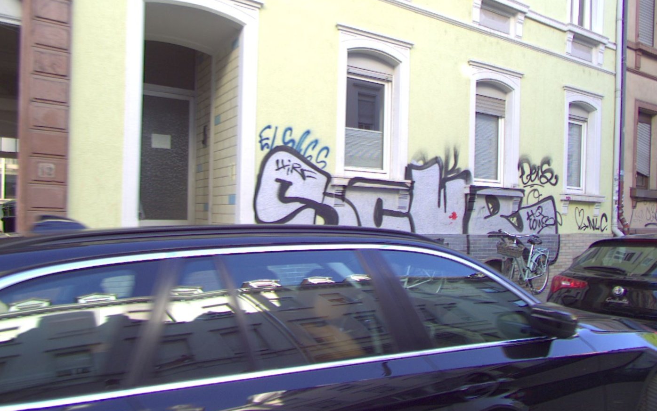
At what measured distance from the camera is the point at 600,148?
10.5 meters

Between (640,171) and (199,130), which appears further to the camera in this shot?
(640,171)

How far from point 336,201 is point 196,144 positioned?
8.60ft

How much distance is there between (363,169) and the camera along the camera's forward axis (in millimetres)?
7149

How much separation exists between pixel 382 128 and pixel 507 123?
9.21 feet

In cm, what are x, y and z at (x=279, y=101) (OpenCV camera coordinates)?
(-65, -133, 615)

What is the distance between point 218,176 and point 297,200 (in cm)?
114

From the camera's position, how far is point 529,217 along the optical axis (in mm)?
9064

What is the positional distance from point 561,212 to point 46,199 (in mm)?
9102

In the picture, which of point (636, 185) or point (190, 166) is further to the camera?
point (636, 185)

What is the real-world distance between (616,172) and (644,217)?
1.85 m

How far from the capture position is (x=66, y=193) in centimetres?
473

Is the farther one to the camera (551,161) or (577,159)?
(577,159)

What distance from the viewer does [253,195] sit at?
5.91m

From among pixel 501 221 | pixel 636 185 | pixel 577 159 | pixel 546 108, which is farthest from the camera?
pixel 636 185

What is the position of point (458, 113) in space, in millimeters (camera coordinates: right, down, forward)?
(2181, -1475, 7970)

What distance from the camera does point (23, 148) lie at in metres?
4.45

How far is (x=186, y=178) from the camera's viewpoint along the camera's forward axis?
756 centimetres

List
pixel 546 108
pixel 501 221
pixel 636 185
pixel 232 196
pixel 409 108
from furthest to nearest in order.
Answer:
pixel 636 185 → pixel 546 108 → pixel 501 221 → pixel 409 108 → pixel 232 196

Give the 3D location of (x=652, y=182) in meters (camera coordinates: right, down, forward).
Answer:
(7.90, -0.52, 11.78)

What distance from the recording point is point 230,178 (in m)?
5.93

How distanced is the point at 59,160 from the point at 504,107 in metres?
7.40

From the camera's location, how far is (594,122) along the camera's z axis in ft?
33.5
